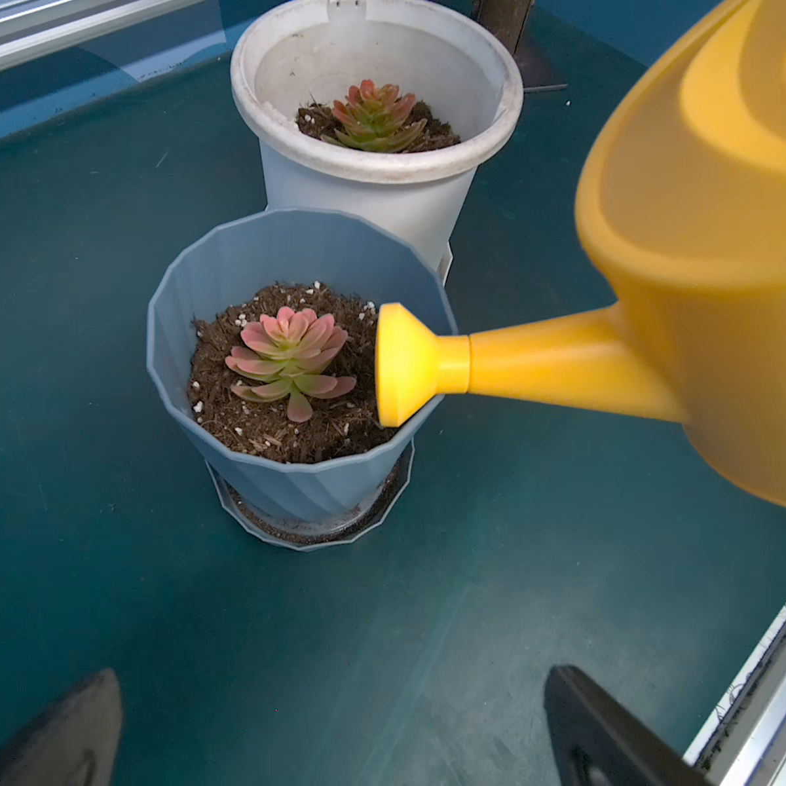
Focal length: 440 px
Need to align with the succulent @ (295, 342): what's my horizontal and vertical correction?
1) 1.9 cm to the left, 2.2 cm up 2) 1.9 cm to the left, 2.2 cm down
1
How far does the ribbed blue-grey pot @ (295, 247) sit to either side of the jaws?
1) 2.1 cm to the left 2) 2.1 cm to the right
1
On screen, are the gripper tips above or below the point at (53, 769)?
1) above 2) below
1
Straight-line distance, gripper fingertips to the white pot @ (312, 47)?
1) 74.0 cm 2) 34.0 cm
2
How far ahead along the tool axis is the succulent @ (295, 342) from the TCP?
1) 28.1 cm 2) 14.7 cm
2
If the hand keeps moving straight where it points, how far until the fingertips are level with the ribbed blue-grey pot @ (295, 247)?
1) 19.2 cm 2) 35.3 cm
1
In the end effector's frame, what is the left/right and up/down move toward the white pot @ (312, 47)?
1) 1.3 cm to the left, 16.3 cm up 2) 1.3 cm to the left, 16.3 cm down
1
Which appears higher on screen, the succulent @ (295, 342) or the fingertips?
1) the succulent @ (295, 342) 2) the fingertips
1
